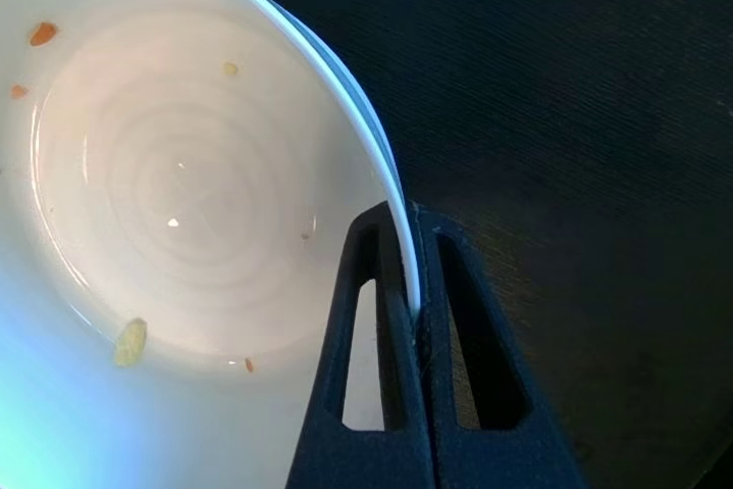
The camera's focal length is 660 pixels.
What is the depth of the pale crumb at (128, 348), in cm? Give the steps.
True size: about 1.4 cm
Opposite edges: (122, 367), (139, 317)
Size in pixels = sqrt((139 - 122)^2 + (367 - 317)^2) = 53 px
Depth = focal length * true size / size in pixels = 660 * 1.4 / 53 = 17.4 cm
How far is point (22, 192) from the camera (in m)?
0.164
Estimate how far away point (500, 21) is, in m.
0.156
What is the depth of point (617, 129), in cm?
16.0
